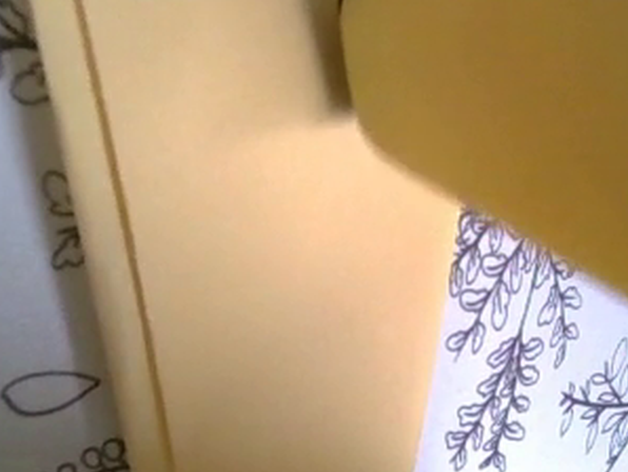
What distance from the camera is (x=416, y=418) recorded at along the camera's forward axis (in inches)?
3.49

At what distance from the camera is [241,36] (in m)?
0.067

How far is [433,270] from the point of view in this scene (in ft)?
0.284

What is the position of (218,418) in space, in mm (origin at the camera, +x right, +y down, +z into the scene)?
(-8, 16, 72)

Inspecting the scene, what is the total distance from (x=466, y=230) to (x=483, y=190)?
0.026 meters

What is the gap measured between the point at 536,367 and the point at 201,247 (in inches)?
2.15

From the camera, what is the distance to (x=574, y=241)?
6.0cm

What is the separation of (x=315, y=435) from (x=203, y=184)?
0.028 metres

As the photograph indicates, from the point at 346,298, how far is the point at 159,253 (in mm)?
21

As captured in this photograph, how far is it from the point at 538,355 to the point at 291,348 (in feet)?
0.138

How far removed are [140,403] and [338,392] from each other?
0.069 feet

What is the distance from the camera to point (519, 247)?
9.8 cm

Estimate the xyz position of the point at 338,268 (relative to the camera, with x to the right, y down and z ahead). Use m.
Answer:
(0.002, 0.003, 0.078)

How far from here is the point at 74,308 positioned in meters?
0.064

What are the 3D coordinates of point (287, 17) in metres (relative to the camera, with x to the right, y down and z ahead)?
(-0.002, -0.018, 0.070)

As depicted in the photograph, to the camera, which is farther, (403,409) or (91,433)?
(403,409)

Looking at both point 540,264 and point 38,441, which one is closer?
point 38,441

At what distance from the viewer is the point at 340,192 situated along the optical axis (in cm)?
7.7

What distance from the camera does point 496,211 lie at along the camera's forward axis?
66mm

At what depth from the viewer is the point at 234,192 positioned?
69mm
